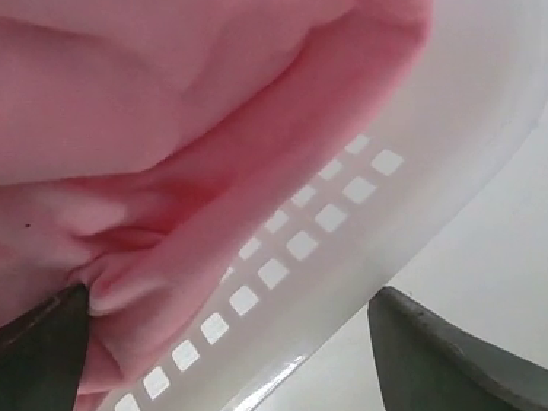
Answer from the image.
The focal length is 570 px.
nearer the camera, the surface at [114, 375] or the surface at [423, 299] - the surface at [114, 375]
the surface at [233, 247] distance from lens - 14.3 centimetres
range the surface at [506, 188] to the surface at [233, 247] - 20.0 centimetres
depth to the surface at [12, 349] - 9.4 centimetres
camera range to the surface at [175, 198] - 14.6 centimetres
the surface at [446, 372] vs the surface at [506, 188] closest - the surface at [446, 372]
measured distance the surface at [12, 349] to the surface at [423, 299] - 23.9 centimetres
